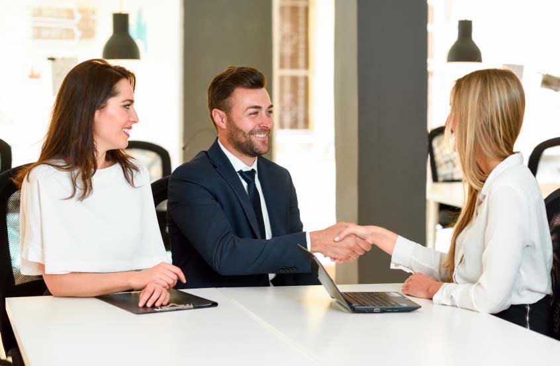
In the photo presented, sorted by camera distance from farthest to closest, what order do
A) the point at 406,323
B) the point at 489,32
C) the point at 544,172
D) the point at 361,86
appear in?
the point at 489,32
the point at 544,172
the point at 361,86
the point at 406,323

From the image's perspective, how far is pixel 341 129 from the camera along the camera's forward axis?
361 centimetres

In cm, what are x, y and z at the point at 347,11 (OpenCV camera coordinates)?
(32, -81, 351)

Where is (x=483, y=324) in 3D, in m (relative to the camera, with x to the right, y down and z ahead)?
(0.48, 0.33, 1.75)

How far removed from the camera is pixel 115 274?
2062 mm

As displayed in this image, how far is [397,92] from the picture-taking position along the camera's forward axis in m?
3.46

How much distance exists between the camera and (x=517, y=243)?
1.86m

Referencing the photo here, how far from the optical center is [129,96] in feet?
7.48

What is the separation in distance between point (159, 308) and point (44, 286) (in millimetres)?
603

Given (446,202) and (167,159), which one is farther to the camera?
(446,202)

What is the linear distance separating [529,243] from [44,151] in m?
1.39

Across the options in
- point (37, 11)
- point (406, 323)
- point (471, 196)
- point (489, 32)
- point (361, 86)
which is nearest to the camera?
point (406, 323)

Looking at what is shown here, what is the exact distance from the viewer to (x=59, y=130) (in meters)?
2.18

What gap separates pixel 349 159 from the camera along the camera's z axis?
3537 mm

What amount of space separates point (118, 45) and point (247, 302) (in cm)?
368

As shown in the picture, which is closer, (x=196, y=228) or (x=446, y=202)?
(x=196, y=228)

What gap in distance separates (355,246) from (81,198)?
0.88m

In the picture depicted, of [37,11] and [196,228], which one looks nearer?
[196,228]

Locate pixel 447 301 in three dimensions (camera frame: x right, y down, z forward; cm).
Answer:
(45, 32, 197)

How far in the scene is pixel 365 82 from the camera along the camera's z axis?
3.42 metres

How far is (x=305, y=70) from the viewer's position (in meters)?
8.81

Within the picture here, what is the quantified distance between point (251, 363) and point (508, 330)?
24.9 inches

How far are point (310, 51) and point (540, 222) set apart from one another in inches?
276
